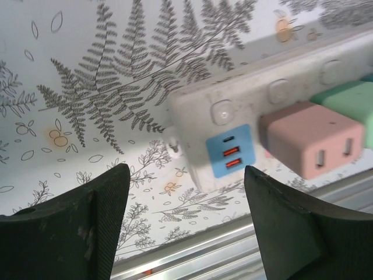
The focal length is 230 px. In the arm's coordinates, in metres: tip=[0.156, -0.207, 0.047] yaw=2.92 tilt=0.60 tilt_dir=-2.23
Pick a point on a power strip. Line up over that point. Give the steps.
Power strip: at (280, 99)
Going straight down, the gripper lands at: (174, 150)
Error right in the picture ≈ 0.068 m
Error up in the picture ≈ 0.042 m
Picture right, in the arm's axes = (cos(yaw), sin(yaw)) = (cos(2.92), sin(2.92)) = (-0.976, 0.220)
Picture up, in the arm's axes = (-sin(yaw), cos(yaw)) = (-0.220, -0.976)
Move = error right × picture right + error up × picture up = 0.068 × (-0.976, 0.220) + 0.042 × (-0.220, -0.976) = (-0.076, -0.026) m
New position = tip + move = (0.156, -0.207) + (-0.076, -0.026) = (0.080, -0.233) m
Distance to move = √((-0.076)² + (-0.026)²) = 0.080 m
Lined up to begin with (within 0.02 m)? 0.080 ≥ 0.02, so no
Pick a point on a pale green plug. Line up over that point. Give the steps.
Pale green plug: at (350, 105)
Going straight down, the gripper lands at: (174, 150)
Error right in the picture ≈ 0.094 m
Error up in the picture ≈ 0.042 m
Picture right, in the arm's axes = (cos(yaw), sin(yaw)) = (cos(2.92), sin(2.92)) = (-0.976, 0.220)
Picture up, in the arm's axes = (-sin(yaw), cos(yaw)) = (-0.220, -0.976)
Move = error right × picture right + error up × picture up = 0.094 × (-0.976, 0.220) + 0.042 × (-0.220, -0.976) = (-0.101, -0.020) m
New position = tip + move = (0.156, -0.207) + (-0.101, -0.020) = (0.055, -0.227) m
Distance to move = √((-0.101)² + (-0.020)²) = 0.103 m
Lined up to begin with (within 0.02 m)? 0.103 ≥ 0.02, so no
